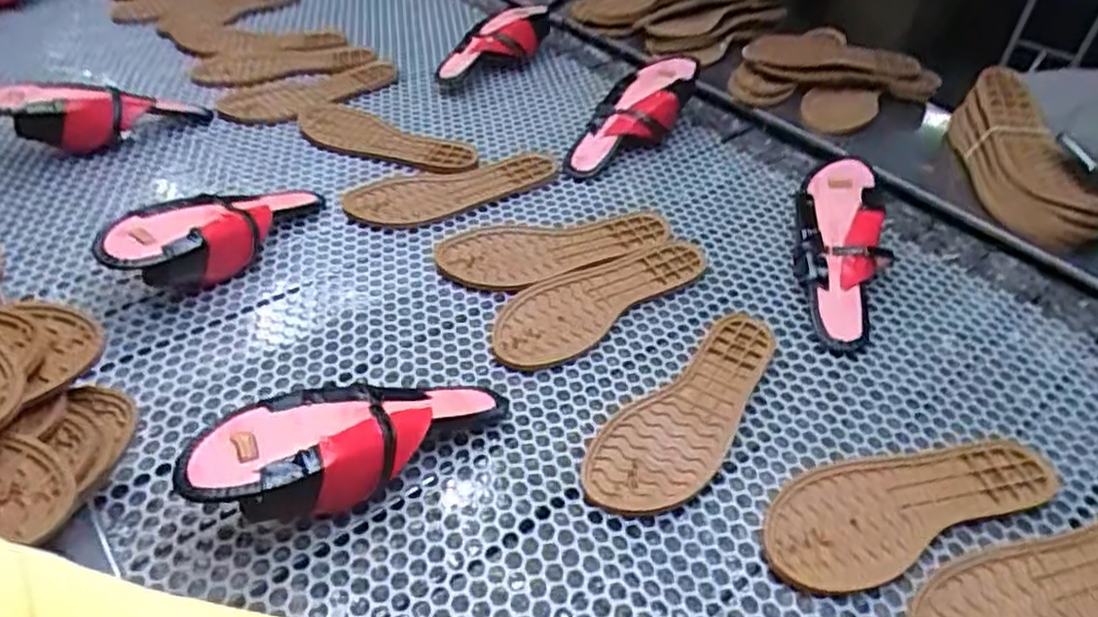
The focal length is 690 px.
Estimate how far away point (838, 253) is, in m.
0.648
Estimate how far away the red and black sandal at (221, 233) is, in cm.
67.0
